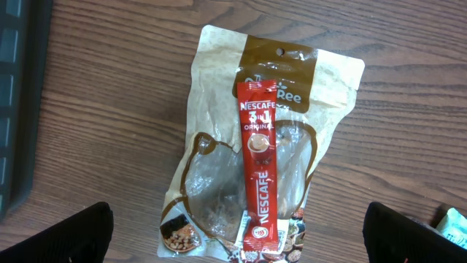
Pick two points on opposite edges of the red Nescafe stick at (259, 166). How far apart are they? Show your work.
Real span ≈ 2.8 cm
Edge pixels: (244, 166), (276, 166)
Span in pixels = 276 - 244 = 32 px
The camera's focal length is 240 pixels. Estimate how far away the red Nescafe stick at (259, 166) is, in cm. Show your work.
Distance from the camera = focal length * real span / span in pixels = 240 * 2.8 / 32 = 21.0 cm
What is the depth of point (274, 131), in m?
0.205
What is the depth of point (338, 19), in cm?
22.0
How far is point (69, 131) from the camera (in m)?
0.248
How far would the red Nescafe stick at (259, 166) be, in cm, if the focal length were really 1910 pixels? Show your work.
Distance from the camera = focal length * real span / span in pixels = 1910 * 2.8 / 32 = 167.1 cm
